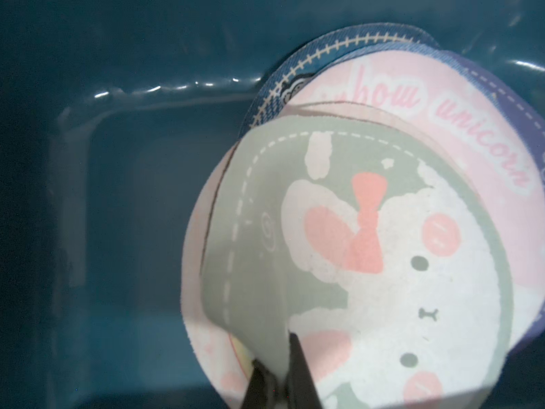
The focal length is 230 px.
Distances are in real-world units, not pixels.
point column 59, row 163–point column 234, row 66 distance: 0.115 m
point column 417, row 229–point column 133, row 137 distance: 0.168 m
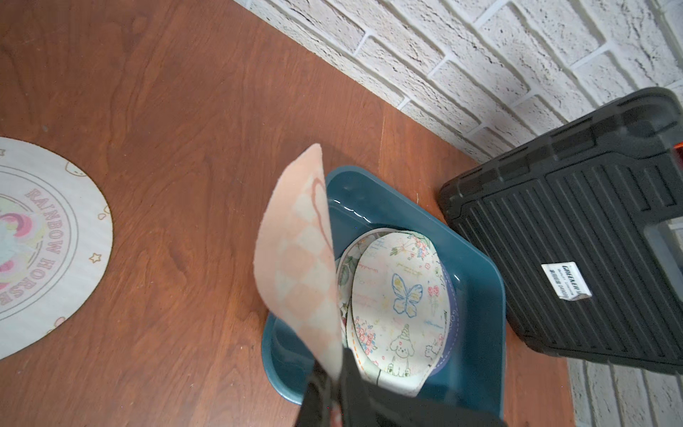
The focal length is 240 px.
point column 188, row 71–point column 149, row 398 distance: 0.341 m
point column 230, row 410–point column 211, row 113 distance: 0.321 m
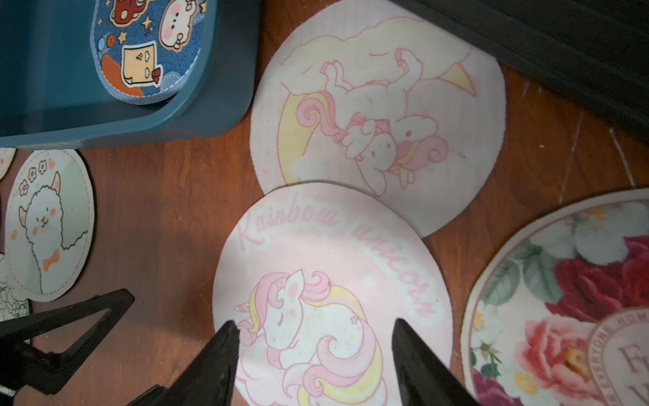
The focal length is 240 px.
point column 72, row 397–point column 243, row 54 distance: 0.371 m
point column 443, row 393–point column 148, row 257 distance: 0.255 m
